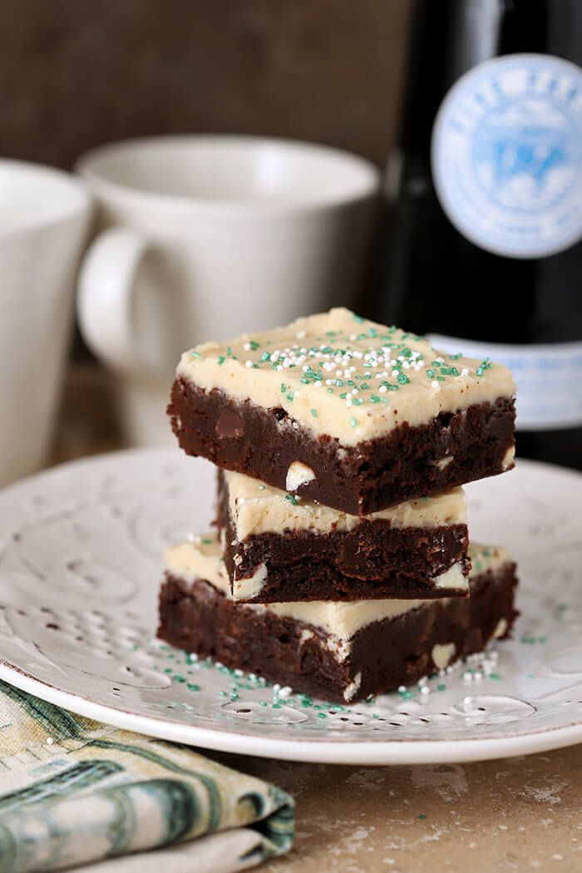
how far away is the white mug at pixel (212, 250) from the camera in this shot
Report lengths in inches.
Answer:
23 in or so.
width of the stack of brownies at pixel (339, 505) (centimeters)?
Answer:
7 cm, roughly.
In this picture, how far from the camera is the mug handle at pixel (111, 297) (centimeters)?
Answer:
56 cm, roughly.
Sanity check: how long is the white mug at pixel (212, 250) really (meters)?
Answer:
It's about 0.11 m long.
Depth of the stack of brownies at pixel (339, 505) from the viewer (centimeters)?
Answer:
It's roughly 43 cm from the lens.
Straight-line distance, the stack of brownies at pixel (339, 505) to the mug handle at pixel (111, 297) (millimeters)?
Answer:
approx 161 mm
